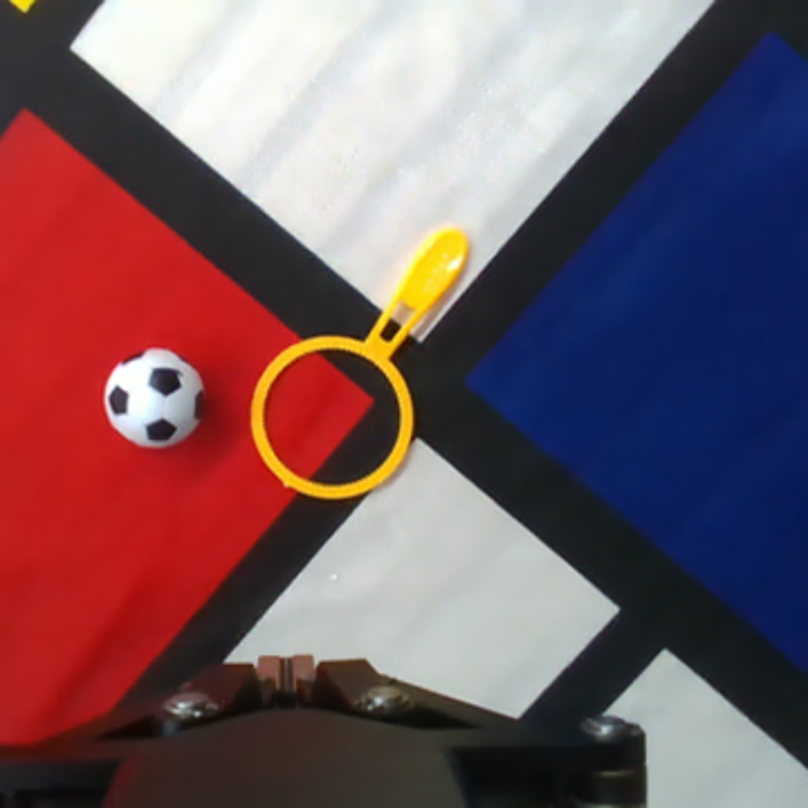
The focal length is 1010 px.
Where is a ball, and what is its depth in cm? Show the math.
Location: (155, 384)
Edges: (120, 364), (190, 433)
Apparent size = sqrt((190 - 120)^2 + (433 - 364)^2) = 98 px
Physical size ≈ 3.5 cm
Distance from the camera = focal length * physical size / apparent size = 1010 * 3.5 / 98 = 36.1 cm
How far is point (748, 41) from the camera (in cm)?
34.9
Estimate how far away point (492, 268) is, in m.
0.365
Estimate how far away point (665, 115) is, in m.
0.354
